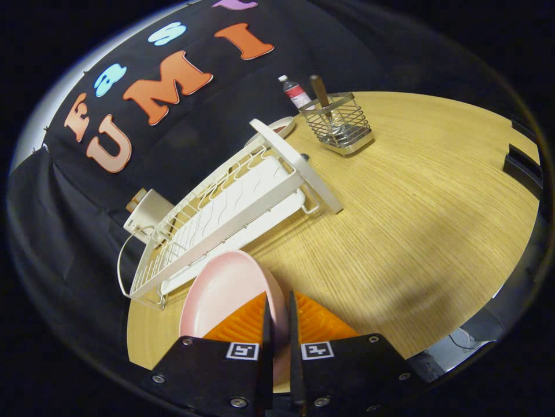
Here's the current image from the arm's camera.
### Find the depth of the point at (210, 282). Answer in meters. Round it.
approximately 0.23 m

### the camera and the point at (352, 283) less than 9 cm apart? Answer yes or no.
no

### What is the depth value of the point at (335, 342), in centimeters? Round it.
approximately 6 cm

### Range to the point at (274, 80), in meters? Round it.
approximately 0.62 m

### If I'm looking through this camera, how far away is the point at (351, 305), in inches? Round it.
approximately 5 in

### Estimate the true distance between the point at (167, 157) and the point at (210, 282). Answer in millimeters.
approximately 740 mm

